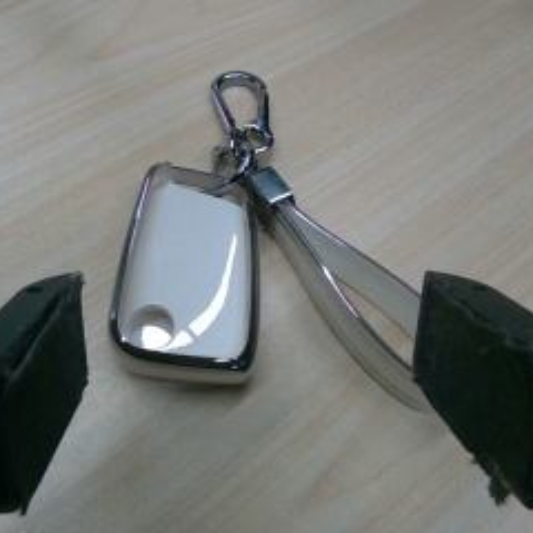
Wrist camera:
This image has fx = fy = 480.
The key fob at (x=187, y=272) has a width of 0.04 m.
The strap at (x=338, y=296) and the key fob at (x=187, y=272) are 0.04 m apart.
